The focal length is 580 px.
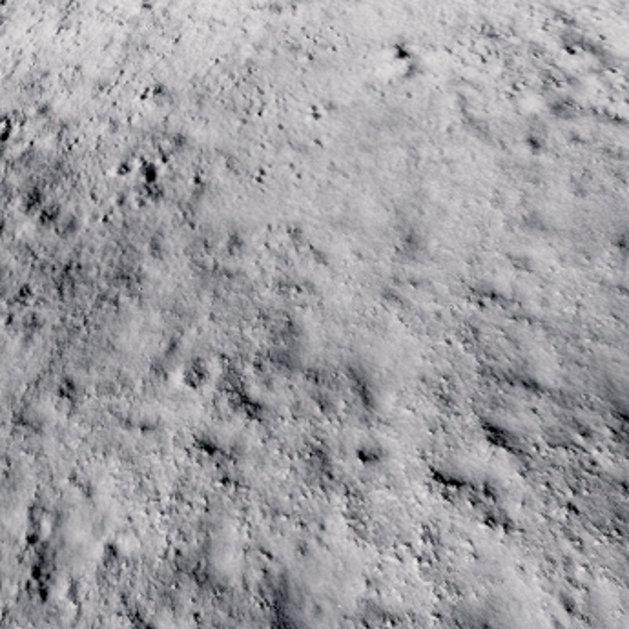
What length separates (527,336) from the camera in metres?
10.0

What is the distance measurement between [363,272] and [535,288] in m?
3.38

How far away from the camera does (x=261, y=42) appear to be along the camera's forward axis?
21730mm

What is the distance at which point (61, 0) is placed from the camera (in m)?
32.2

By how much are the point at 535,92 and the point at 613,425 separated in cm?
1028

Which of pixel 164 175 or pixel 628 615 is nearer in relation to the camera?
pixel 628 615

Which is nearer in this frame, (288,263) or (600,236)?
(600,236)

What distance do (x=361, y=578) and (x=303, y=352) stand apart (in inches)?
179

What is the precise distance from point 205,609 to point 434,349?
5.67 metres

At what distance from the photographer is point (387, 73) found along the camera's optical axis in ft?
59.3

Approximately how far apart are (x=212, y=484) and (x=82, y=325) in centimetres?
568

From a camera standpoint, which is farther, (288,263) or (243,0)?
(243,0)

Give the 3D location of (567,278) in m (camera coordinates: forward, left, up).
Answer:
(10.86, -4.71, 0.61)

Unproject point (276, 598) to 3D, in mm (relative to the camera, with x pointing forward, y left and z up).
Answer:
(7511, 516, -3896)

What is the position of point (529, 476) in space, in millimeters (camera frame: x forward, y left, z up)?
(7983, -3080, -2336)

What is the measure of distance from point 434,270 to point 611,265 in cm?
323

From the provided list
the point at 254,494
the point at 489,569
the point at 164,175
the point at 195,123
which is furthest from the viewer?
the point at 195,123

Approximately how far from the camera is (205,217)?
14.9 metres

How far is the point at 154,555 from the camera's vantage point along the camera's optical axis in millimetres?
8462

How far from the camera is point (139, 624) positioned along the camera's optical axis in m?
7.65

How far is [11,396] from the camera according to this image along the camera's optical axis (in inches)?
466

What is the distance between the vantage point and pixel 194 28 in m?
24.3

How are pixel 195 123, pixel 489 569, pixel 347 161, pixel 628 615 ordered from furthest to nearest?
pixel 195 123 → pixel 347 161 → pixel 489 569 → pixel 628 615
